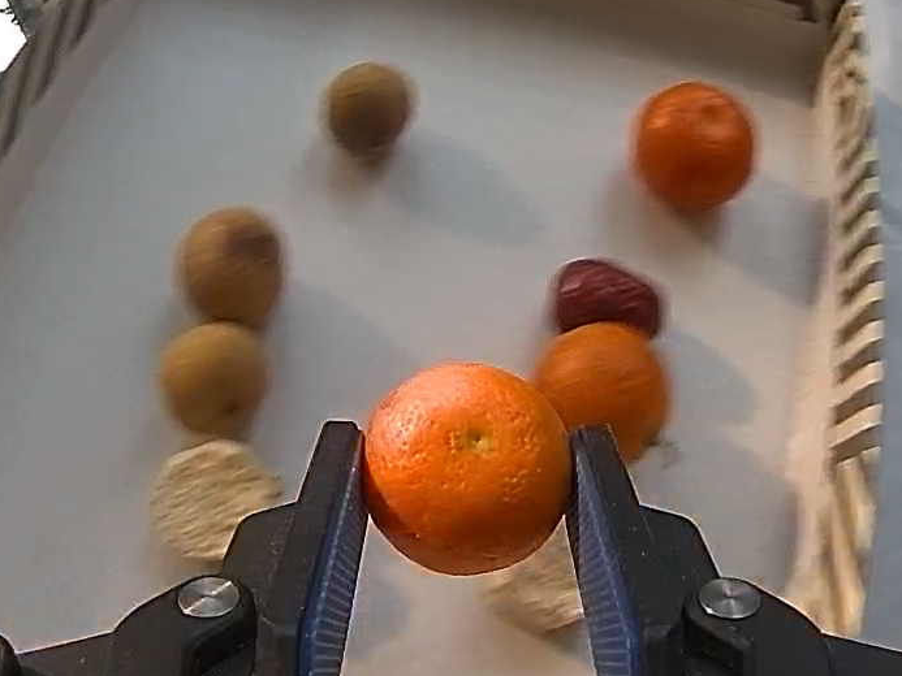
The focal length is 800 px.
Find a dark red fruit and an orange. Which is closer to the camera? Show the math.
Dark red fruit: pixel (591, 287), depth ≈ 18.4 cm
Orange: pixel (469, 469), depth ≈ 10.6 cm
Comparison: 10.6 < 18.4
Closer: orange
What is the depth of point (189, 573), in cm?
16.4
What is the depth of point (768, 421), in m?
0.188
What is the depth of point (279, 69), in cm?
23.1
